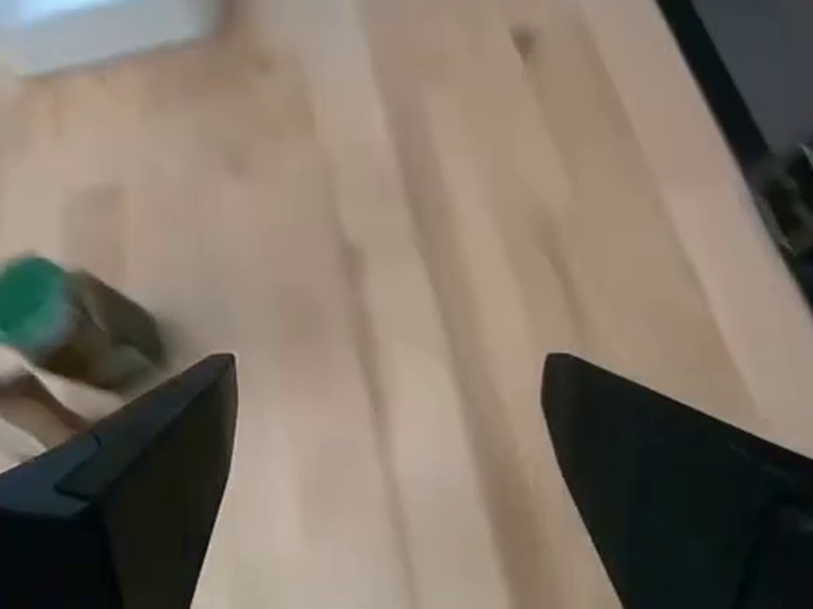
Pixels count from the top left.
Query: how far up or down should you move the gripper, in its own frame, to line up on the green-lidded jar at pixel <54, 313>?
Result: Shift 1.8 in down.
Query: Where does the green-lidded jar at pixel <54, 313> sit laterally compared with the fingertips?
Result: From here, 5.3 in left.
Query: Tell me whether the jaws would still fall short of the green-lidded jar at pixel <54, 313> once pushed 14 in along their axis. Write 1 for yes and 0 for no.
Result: 0
